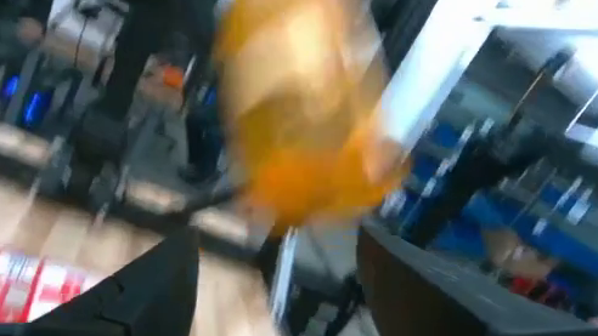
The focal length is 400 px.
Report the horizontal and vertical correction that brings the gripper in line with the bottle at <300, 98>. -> Right by 0.4cm / up by 3.8cm
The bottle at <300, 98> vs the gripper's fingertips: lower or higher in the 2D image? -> Higher
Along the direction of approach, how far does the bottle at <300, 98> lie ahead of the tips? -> 1.1cm
